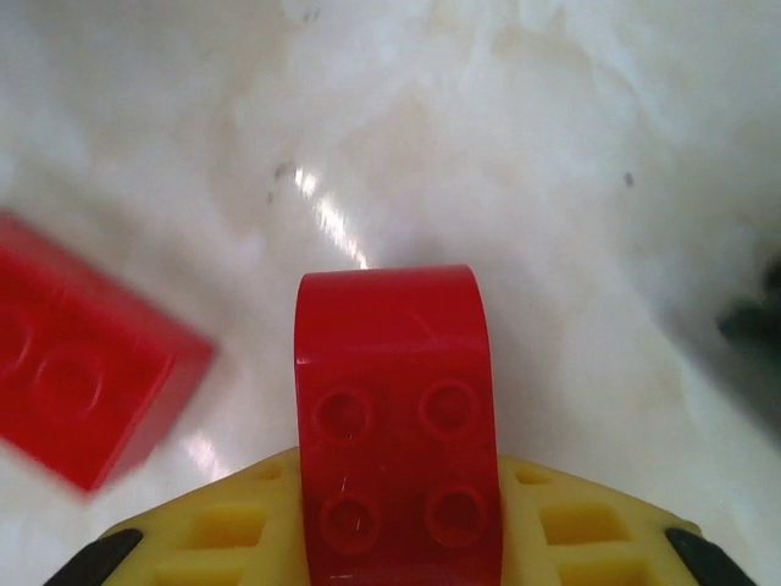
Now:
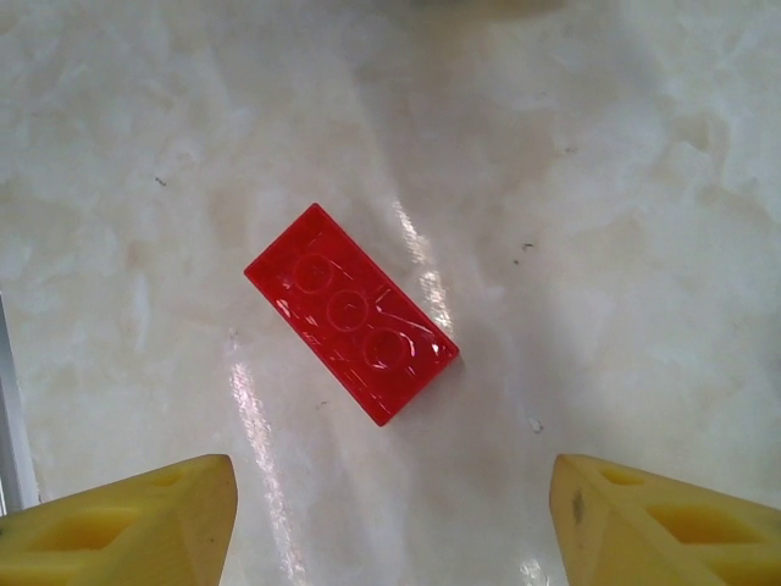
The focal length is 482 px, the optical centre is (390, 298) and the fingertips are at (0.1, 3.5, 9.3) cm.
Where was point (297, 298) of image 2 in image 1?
out of view
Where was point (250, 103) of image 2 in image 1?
out of view
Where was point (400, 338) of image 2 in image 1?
[90, 364]
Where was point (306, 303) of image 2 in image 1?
out of view
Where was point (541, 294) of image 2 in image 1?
[313, 235]
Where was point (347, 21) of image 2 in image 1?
out of view
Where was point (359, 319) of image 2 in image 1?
[19, 353]
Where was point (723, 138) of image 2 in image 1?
out of view
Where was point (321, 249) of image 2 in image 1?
out of view
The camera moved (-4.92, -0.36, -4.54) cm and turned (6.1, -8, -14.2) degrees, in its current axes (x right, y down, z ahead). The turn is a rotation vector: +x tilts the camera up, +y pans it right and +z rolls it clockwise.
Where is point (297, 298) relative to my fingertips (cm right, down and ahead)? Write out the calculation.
Match in image 1: out of view, so can't triangulate
Depth ≈ 14.6 cm
Right of the camera = (x - centre x) * depth / focal length = (297 - 390) * 14.6 / 482 = -2.8 cm
Down from the camera = (y - centre y) * depth / focal length = (298 - 298) * 14.6 / 482 = 0.0 cm
From the fingertips = (right, down, depth) - fingertips = (-2.8, 0.0, 14.6) - (0.1, 3.5, 9.3) = (-2.9, -3.5, 5.3) cm
If I closed now, would that point be between the fingertips? no
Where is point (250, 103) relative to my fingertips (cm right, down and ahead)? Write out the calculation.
Match in image 1: out of view, so can't triangulate
Depth ≈ 18.4 cm
Right of the camera = (x - centre x) * depth / focal length = (250 - 390) * 18.4 / 482 = -5.3 cm
Down from the camera = (y - centre y) * depth / focal length = (103 - 298) * 18.4 / 482 = -7.4 cm
From the fingertips = (right, down, depth) - fingertips = (-5.3, -7.4, 18.4) - (0.1, 3.5, 9.3) = (-5.4, -10.9, 9.1) cm
If I closed now, would that point be between the fingertips? no
